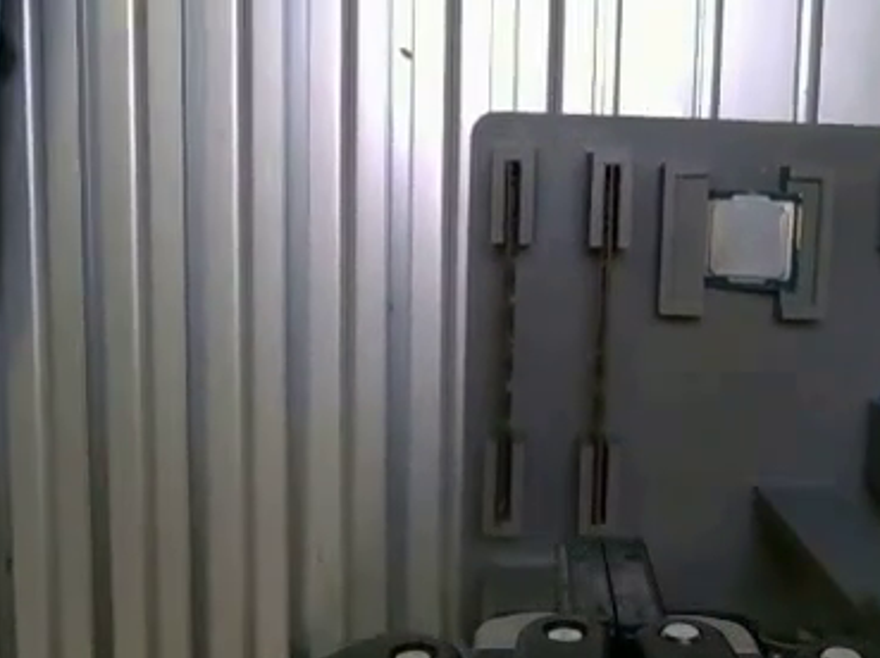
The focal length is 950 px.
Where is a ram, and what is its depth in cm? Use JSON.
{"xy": [599, 342], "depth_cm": 36.6}
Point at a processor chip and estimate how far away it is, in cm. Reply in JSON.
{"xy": [750, 237], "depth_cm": 35.7}
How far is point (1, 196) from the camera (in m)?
0.365
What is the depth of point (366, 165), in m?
0.367
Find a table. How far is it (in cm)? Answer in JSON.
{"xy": [244, 320], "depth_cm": 37.3}
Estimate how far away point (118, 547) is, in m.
0.381
